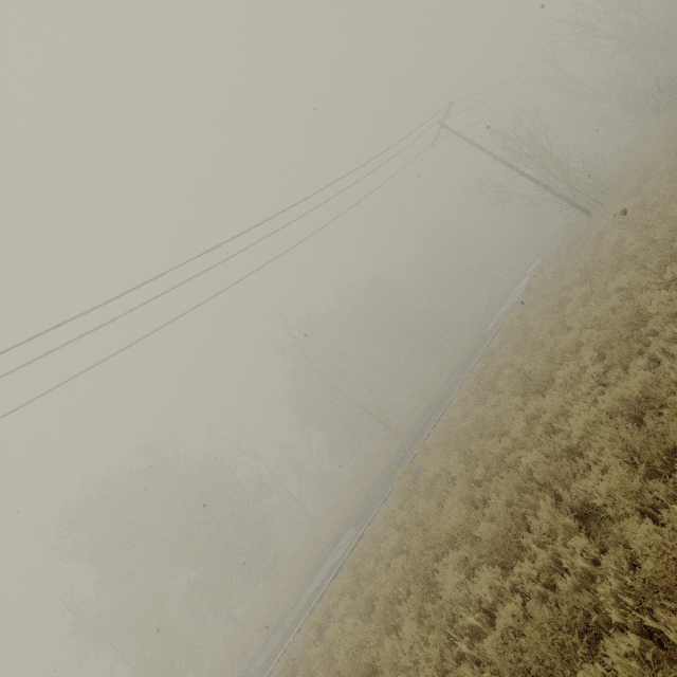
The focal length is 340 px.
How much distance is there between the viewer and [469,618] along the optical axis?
508 cm

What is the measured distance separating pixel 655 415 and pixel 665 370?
2.71 ft

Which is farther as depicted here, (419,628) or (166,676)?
(166,676)

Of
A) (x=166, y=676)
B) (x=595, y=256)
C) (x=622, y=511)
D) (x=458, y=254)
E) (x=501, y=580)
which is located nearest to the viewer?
(x=622, y=511)

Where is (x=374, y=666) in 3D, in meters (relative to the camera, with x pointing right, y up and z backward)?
(0.70, -6.30, -6.49)

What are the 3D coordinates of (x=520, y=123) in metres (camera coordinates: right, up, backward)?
(11.72, 13.82, -21.73)

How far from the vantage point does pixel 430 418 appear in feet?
67.6

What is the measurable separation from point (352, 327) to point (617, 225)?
3494 cm

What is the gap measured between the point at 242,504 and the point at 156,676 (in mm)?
13042

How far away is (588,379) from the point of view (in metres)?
7.64

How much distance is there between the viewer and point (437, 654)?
17.4 feet

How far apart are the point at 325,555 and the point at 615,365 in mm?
17111

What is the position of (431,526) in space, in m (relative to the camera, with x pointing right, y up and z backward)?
(2.45, -4.97, -8.96)

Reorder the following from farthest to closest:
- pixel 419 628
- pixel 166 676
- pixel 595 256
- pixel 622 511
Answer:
pixel 166 676 > pixel 595 256 > pixel 419 628 > pixel 622 511

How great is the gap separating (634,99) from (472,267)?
33847 mm

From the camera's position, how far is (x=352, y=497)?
84.9 feet

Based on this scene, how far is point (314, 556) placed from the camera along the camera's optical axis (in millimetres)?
22375

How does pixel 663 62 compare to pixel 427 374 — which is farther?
pixel 427 374

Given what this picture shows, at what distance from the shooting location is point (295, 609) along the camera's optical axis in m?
15.3

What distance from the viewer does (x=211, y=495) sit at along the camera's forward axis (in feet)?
97.3

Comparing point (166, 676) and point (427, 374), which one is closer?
point (166, 676)

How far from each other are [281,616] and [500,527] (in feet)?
53.5
